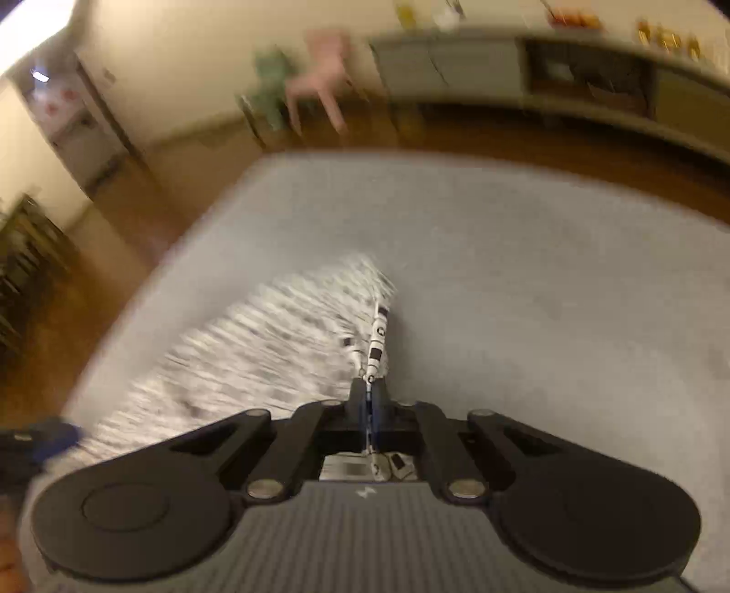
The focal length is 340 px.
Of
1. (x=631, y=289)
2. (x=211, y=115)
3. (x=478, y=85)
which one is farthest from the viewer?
(x=211, y=115)

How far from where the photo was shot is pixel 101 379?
313 millimetres

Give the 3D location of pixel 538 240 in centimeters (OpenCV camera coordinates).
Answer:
(14.2, -6.0, 25.3)

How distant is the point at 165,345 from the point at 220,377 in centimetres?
14.6

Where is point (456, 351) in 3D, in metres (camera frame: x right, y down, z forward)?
(0.059, 0.025, 0.220)

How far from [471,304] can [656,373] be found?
146 mm

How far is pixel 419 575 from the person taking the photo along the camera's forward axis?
4.1cm

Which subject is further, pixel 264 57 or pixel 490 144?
pixel 264 57

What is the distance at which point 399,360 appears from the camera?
0.23m

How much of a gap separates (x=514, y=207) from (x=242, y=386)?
269mm

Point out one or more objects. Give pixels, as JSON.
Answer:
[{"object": "patterned garment", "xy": [256, 347]}]

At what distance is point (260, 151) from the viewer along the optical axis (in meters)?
1.76

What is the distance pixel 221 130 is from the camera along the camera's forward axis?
2418 mm

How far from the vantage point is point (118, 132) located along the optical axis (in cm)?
306.2

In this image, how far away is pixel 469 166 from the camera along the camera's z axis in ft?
1.10

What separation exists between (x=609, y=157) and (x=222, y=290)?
1.37m

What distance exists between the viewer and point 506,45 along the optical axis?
841mm

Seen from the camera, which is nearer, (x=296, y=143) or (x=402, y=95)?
(x=402, y=95)
